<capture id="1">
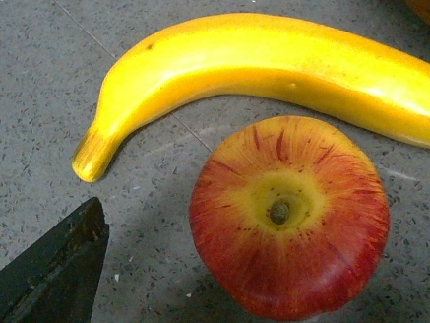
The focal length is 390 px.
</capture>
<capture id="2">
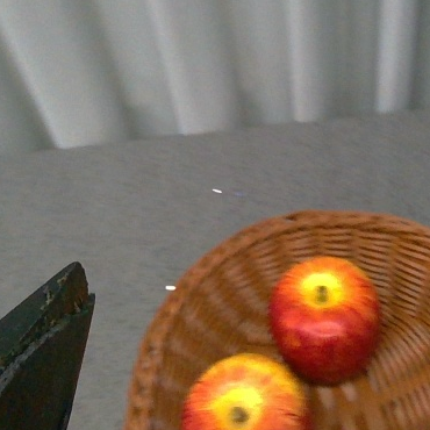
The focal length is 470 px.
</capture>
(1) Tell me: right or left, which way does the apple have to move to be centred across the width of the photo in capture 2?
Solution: left
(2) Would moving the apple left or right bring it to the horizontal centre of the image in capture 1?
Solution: left
